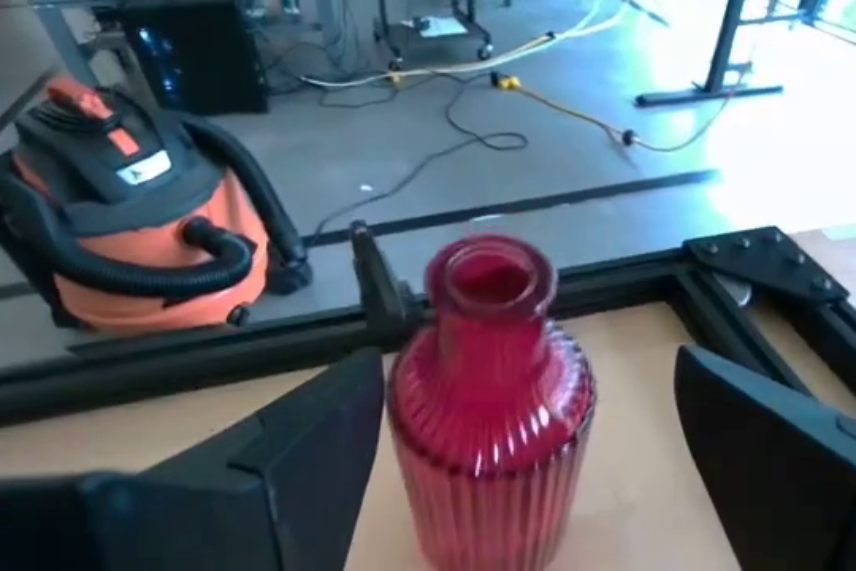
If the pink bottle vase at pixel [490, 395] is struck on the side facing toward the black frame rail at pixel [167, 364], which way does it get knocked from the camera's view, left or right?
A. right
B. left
A
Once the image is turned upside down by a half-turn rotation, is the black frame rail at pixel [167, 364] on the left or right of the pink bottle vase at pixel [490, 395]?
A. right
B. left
A
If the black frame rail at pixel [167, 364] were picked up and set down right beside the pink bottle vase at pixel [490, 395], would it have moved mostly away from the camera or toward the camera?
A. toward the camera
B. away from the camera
A
